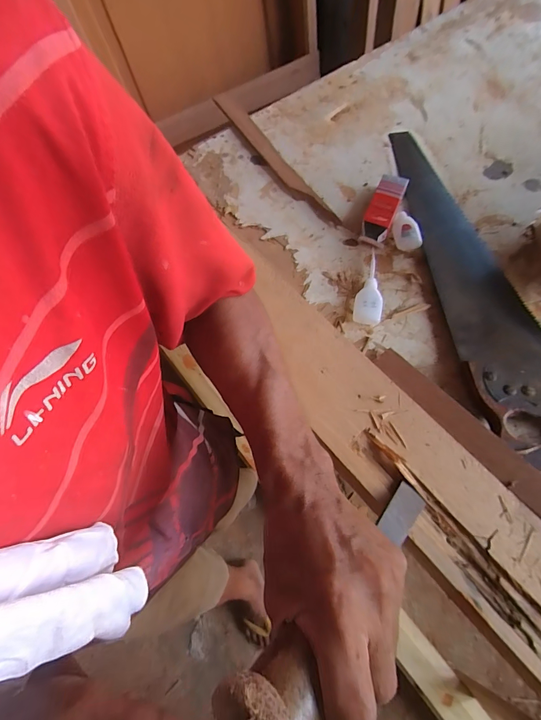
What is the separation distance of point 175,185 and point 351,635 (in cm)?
25.6

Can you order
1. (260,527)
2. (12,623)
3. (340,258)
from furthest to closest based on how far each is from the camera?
(260,527), (340,258), (12,623)

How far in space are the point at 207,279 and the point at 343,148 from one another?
47.5cm

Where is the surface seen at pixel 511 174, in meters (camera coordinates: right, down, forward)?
(0.381, -0.293, 0.544)

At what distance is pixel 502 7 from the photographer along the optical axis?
2.395ft

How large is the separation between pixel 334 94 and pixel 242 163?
24.1cm

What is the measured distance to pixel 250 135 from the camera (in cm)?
61.1

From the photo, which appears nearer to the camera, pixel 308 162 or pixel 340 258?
pixel 340 258

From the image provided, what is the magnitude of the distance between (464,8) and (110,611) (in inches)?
44.88

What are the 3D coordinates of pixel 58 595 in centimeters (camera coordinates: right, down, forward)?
(-9.6, 10.7, 15.6)

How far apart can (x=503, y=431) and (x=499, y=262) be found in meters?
0.25

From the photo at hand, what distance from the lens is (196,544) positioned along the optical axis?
0.49m

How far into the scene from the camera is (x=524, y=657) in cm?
26.9

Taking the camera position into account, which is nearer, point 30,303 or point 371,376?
point 30,303

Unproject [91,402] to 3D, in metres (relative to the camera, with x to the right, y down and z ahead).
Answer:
(-0.095, 0.023, 0.183)

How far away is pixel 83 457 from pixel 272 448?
125mm

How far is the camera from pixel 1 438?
144 mm

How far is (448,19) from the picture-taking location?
0.73 m

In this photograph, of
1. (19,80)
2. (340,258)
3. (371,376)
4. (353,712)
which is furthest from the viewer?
(340,258)

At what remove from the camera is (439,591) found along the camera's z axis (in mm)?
1020

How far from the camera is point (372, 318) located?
44.3 cm

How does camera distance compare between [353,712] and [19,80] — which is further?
[353,712]

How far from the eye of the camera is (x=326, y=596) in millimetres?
184
